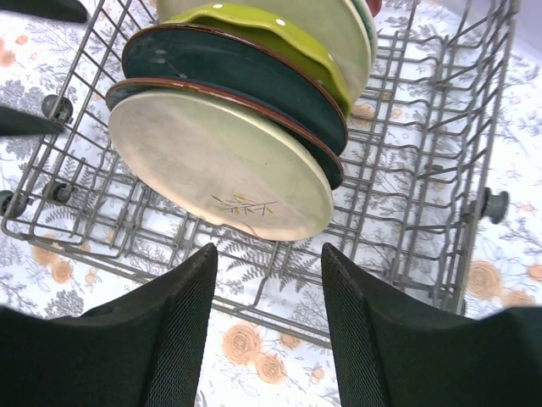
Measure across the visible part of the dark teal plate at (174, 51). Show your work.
Real size ≈ 16.8 cm
Edge pixels: (131, 38), (342, 115)
Size in the image = √((342 - 131)² + (115 - 38)²) = 225 px
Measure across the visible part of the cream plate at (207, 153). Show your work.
Real size ≈ 19.3 cm
Edge pixels: (114, 108), (330, 216)
Size in the image = √((330 - 114)² + (216 - 108)²) = 241 px
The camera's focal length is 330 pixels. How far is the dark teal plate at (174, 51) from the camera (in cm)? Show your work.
Distance = focal length × real size / size in the image = 330 × 16.8 / 225 = 24.6 cm
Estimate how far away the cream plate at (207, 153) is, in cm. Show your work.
Distance = focal length × real size / size in the image = 330 × 19.3 / 241 = 26.4 cm
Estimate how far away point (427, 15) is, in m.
0.416
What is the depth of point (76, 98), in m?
0.483
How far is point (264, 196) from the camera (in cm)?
30.6
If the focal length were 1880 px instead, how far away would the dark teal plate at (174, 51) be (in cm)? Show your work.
Distance = focal length × real size / size in the image = 1880 × 16.8 / 225 = 140.4 cm
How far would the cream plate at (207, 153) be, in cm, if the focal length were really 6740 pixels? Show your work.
Distance = focal length × real size / size in the image = 6740 × 19.3 / 241 = 539.8 cm
